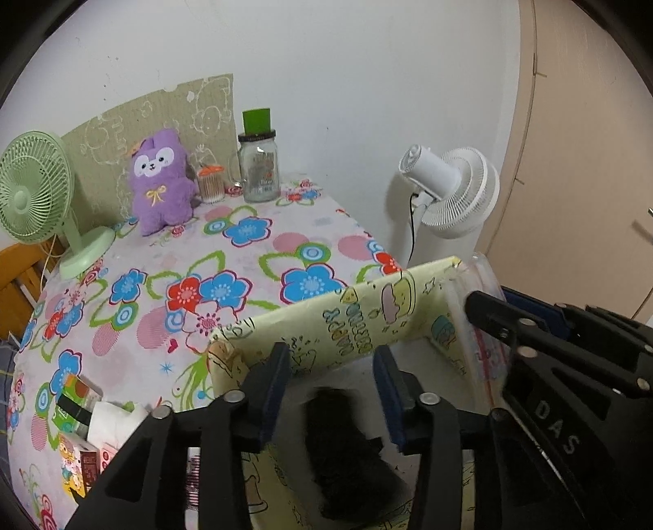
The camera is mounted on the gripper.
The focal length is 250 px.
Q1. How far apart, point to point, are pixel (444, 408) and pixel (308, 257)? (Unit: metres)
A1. The distance is about 0.291 metres.

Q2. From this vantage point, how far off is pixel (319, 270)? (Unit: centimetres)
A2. Its depth is about 32.2 centimetres.

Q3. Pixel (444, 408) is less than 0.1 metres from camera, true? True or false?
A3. True

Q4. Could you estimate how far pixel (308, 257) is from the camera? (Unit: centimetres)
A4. It's about 34.1 centimetres away.

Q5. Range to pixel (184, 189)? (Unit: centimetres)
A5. Roughly 40.0 centimetres from the viewpoint.

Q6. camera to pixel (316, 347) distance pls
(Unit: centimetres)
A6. About 17.0 centimetres.

